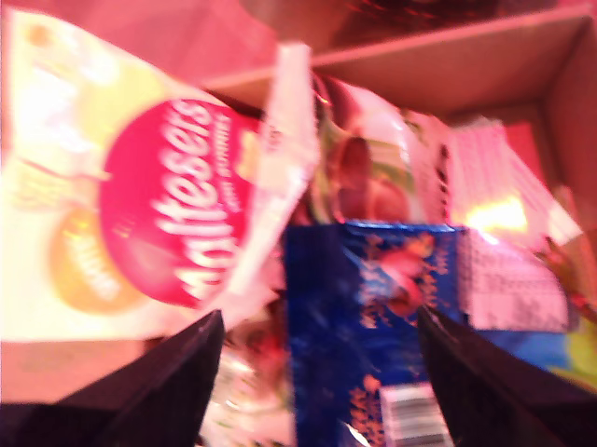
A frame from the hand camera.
How far apart are the blue bag located at (x=364, y=316) and pixel (x=291, y=284) in real space, point to point? Answer in a sentence.
My estimate is 3.4 centimetres.

How far apart are pixel (x=271, y=105) and pixel (x=265, y=332) in real space, point to point? Answer in a sentence.
My estimate is 9.9 centimetres.

How far apart are pixel (x=580, y=120) and pixel (x=256, y=193) in real space, point to point? Answer in a sentence.
My estimate is 15.8 centimetres.

How far apart are pixel (x=166, y=115) and pixel (x=275, y=410) in real space, point to point? Answer in a sentence.
My estimate is 12.7 centimetres.

Compare the depth of pixel (x=271, y=105) and the blue bag located at (x=364, y=316). Which is farther? Answer in a sentence.
Pixel (x=271, y=105) is further away.

Is pixel (x=275, y=410) more than 30 centimetres from where the picture was taken?
no

Say whether pixel (x=265, y=332) sits closer to the lens than pixel (x=580, y=120) does.
yes

